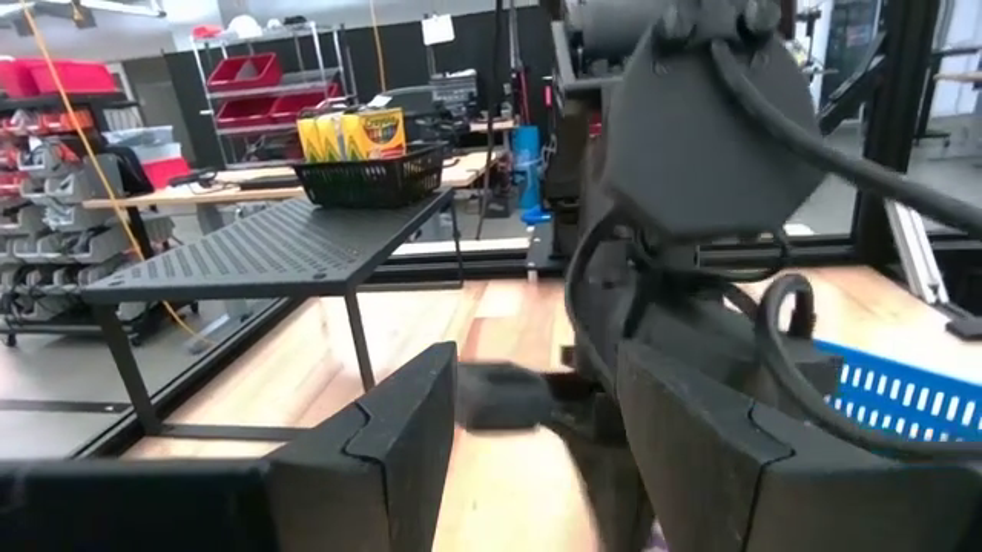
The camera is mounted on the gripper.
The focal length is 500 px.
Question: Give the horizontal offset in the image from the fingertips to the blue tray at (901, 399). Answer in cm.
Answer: 25.3 cm right.

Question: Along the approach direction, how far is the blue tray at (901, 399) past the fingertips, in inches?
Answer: 7.0 in.

